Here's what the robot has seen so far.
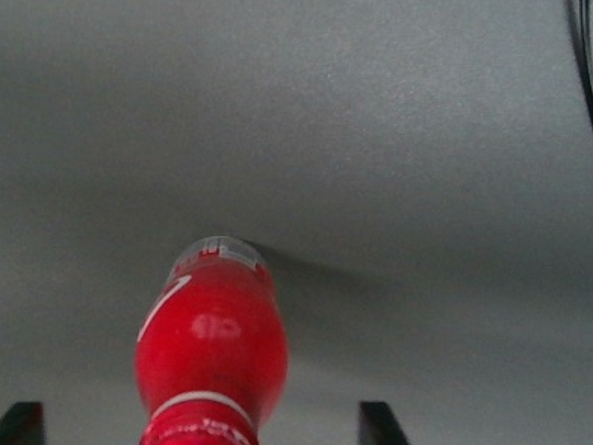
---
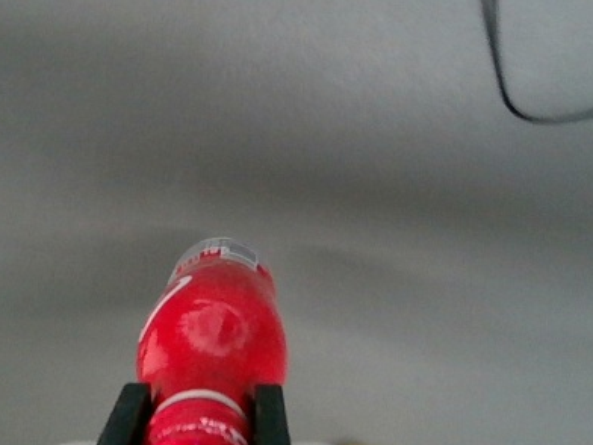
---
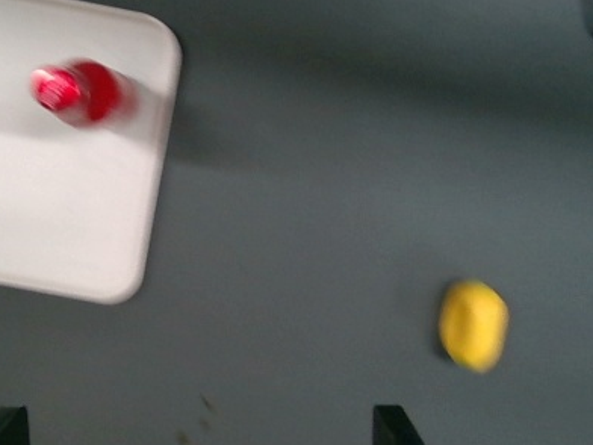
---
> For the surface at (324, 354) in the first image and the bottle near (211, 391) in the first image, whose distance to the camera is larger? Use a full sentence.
The surface at (324, 354) in the first image is the more distant one.
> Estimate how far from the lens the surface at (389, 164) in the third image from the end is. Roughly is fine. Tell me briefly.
Estimated at 304 millimeters.
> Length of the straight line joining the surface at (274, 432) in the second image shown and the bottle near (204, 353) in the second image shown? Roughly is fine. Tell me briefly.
approx 36 millimeters
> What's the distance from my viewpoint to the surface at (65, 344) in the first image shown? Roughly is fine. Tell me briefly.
I'd estimate 295 millimeters.
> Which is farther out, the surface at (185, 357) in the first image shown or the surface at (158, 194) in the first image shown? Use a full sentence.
The surface at (158, 194) in the first image shown is further.
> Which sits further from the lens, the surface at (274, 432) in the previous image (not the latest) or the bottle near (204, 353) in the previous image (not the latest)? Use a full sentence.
The bottle near (204, 353) in the previous image (not the latest) is deeper.
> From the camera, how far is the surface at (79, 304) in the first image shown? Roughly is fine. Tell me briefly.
Its depth is about 294 millimeters.
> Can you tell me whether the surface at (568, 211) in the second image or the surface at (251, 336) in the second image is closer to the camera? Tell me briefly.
I'd say the surface at (251, 336) in the second image.
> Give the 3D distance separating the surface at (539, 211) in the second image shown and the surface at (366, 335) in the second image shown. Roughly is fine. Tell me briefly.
Around 148 millimeters, point to point.
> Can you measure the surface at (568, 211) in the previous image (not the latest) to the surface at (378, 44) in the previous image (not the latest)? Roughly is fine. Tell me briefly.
Just about 177 millimeters.
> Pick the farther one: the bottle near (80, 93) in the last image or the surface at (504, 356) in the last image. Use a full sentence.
The more distant is the surface at (504, 356) in the last image.
